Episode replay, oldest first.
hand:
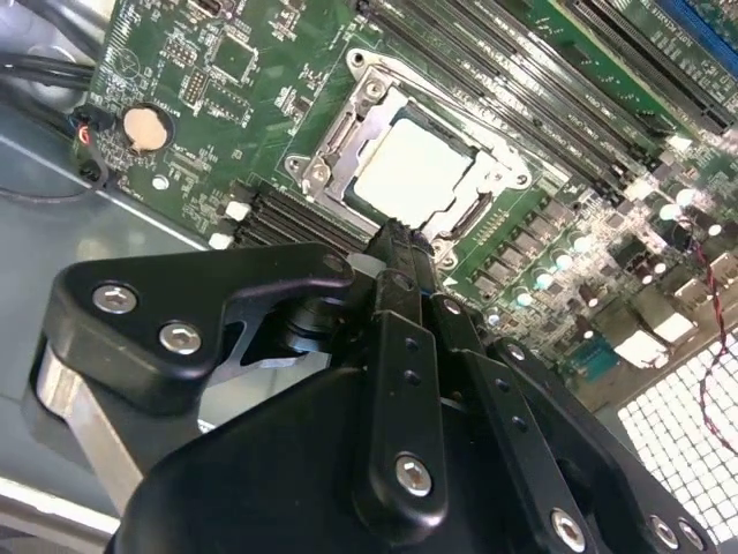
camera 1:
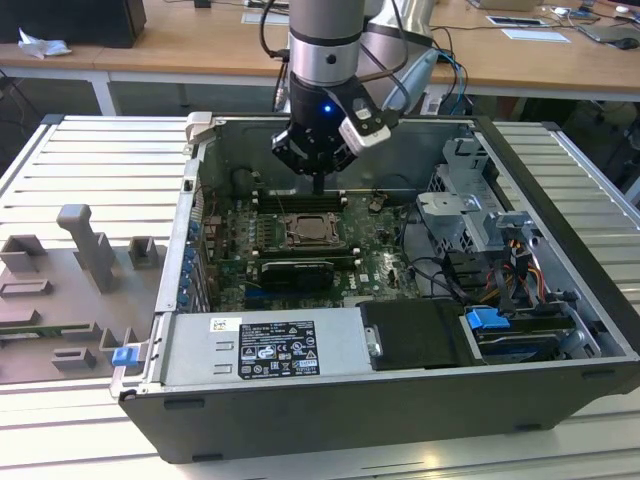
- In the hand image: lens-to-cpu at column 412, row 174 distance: 212 mm
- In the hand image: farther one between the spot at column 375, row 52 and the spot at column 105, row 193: The spot at column 105, row 193
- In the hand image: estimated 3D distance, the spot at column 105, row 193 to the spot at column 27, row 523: 156 mm
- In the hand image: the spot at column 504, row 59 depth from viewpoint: 190 mm
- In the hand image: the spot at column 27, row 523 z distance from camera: 122 mm
